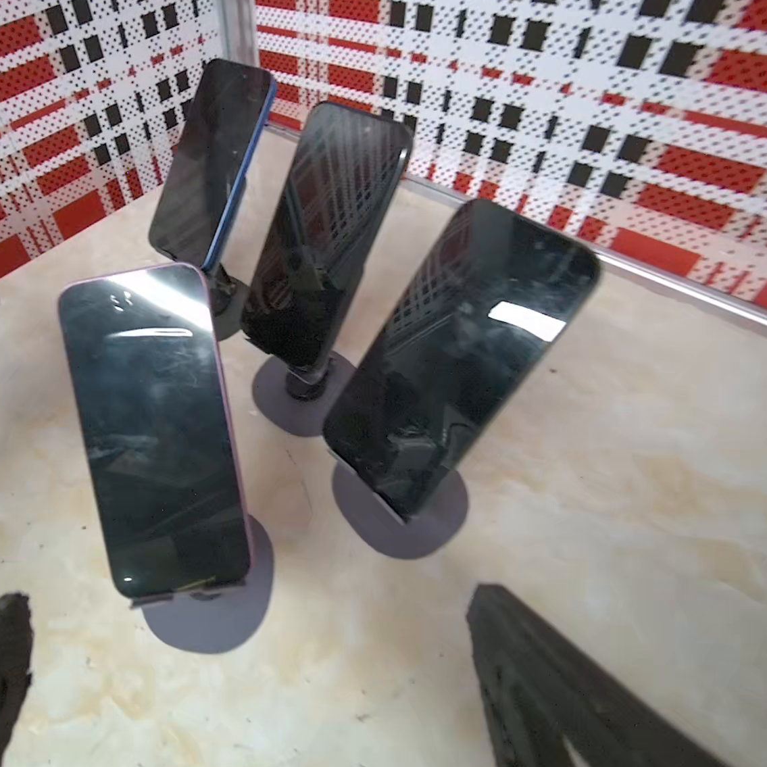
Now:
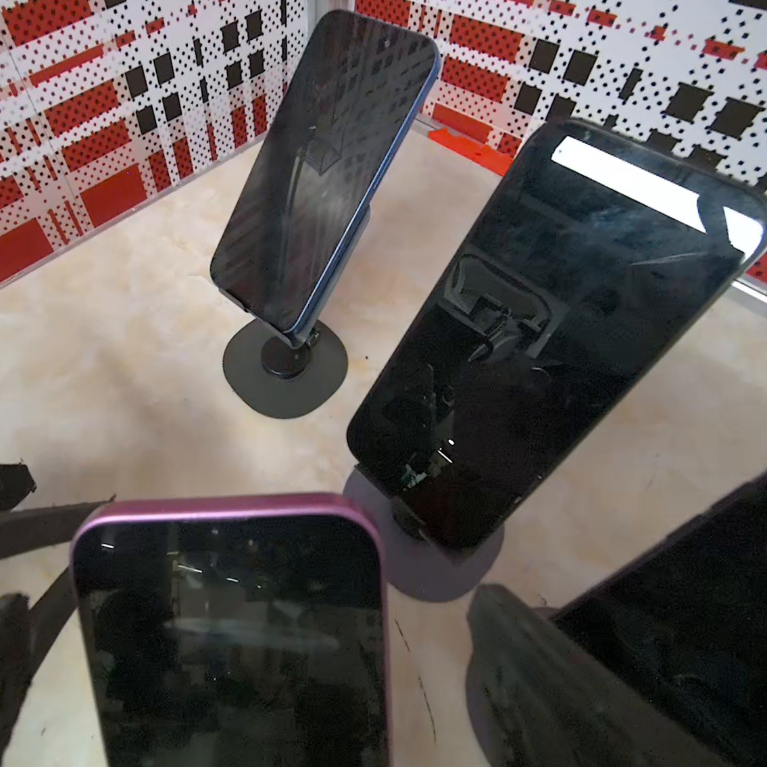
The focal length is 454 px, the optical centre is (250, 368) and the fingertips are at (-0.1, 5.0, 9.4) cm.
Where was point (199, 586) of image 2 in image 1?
[122, 310]
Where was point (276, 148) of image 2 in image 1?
[188, 150]
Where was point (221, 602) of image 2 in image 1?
[135, 320]
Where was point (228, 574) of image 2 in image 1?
[130, 306]
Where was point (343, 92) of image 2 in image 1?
[224, 110]
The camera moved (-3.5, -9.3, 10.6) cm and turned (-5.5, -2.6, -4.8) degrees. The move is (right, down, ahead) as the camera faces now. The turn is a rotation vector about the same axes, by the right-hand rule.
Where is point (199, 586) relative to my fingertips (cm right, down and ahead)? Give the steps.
Match in image 1: (122, 310)
Lens distortion: small
With the camera's turn undone = (122, 310) rotated by (5.5, 2.6, 4.8) degrees = (149, 256)
Parallax in y = 256 − 586 = -330 px
Pixels from centre = 256 − 368 = -112 px
Depth = (focal length × move down − pixels from centre × move ahead) / parallax = (454 × (-9.3) − (-112) × 10.6) / (-330) = (-4222.2 − (-1187.2)) / (-330) = -3035 / (-330) = 9.2 cm
Right of the camera ≈ -1.0 cm
Down from the camera ≈ 4.1 cm
Offset = (right, down, depth) − fingertips = (-1.0, 4.1, 9.2) − (-0.1, 5.0, 9.4) = (-0.9, -0.9, -0.2) cm
If I closed now, would that point be between the fingertips? yes
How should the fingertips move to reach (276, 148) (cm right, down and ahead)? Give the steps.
Match in image 1: (188, 150)
Lens distortion: small, but non-square pixels can throw off triangulation
Estimated depth ≈ 25.0 cm
Right of the camera ≈ 1.4 cm
Down from the camera ≈ -11.4 cm
Offset = (right, down, depth) − fingertips = (1.4, -11.4, 25.0) − (-0.1, 5.0, 9.4) = (1.5, -16.4, 15.6) cm
If I closed now, would that point be between the fingertips? no
